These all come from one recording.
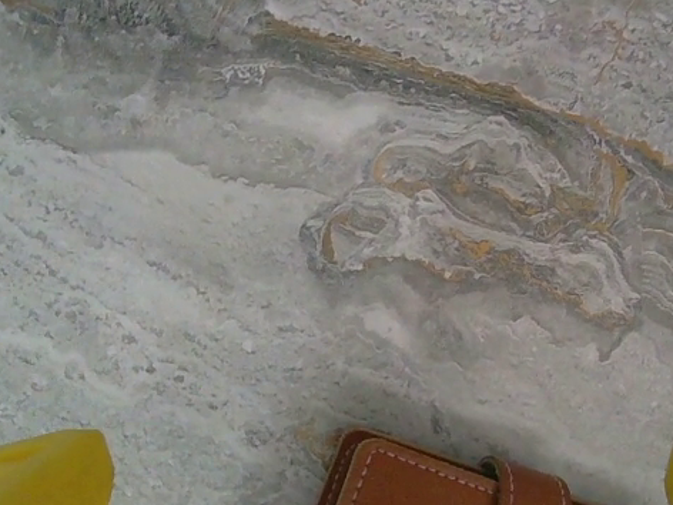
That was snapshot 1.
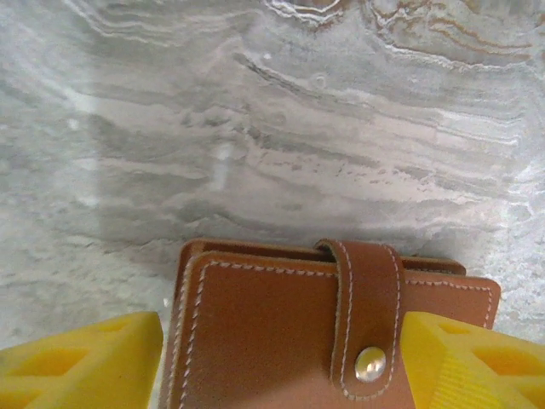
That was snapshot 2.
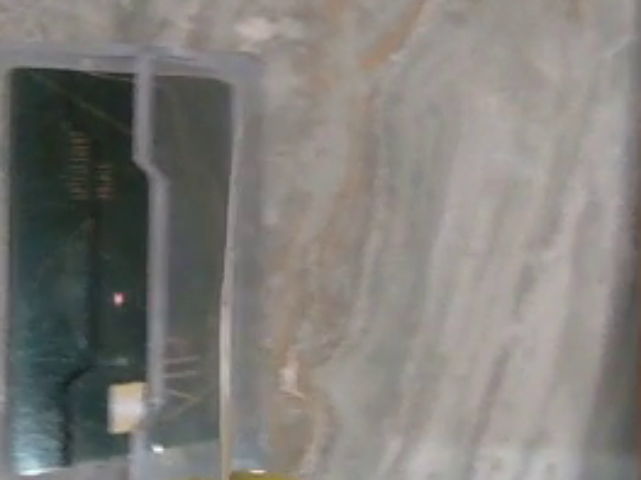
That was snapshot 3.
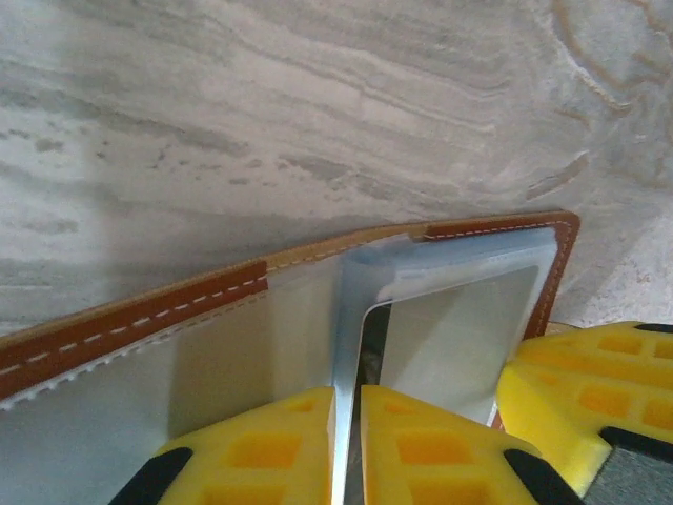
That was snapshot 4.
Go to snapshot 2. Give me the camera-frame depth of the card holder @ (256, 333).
8.6cm
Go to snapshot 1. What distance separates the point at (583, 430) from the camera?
16.6cm
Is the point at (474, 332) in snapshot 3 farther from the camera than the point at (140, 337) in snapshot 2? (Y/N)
Y
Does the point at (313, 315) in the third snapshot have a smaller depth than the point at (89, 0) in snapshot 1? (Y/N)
N
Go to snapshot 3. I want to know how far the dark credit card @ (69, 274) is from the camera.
20.2cm
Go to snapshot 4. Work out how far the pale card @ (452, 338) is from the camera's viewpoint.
10.2cm
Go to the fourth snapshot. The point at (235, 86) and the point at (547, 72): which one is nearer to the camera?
the point at (235, 86)
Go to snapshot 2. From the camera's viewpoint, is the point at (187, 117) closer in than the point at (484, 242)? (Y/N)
Y
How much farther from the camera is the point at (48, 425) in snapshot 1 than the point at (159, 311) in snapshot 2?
5.9cm
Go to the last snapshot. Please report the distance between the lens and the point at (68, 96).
5.7cm
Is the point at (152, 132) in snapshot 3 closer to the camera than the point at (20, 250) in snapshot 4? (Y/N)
N
